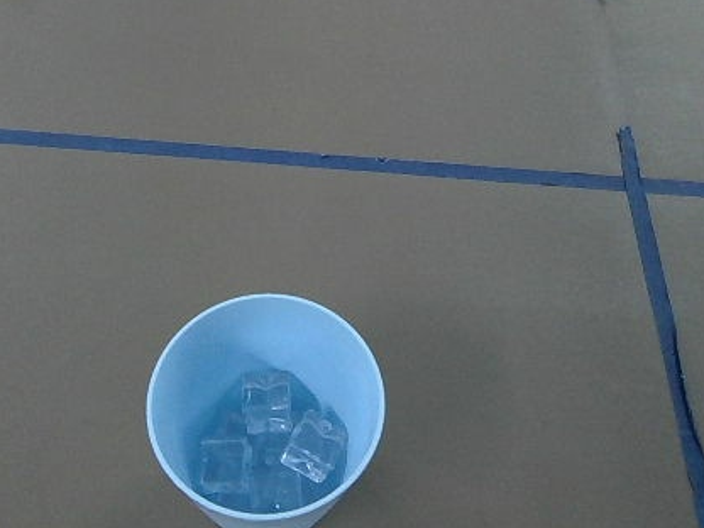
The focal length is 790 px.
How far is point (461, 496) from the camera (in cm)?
32.2
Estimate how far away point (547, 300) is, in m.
0.376
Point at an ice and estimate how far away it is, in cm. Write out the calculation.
Pixel: (313, 452)
Edge pixels: (300, 472), (333, 417)
Apparent span = √((333 − 300)² + (472 − 417)²) = 64 px
True span ≈ 2.5 cm
Distance = focal length × true span / apparent span = 790 × 2.5 / 64 = 30.9 cm
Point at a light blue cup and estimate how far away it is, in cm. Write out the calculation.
Pixel: (291, 334)
Edge pixels: (183, 491), (349, 325)
Apparent span = √((349 − 183)² + (491 − 325)²) = 235 px
True span ≈ 8.5 cm
Distance = focal length × true span / apparent span = 790 × 8.5 / 235 = 28.6 cm
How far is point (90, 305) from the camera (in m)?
0.365
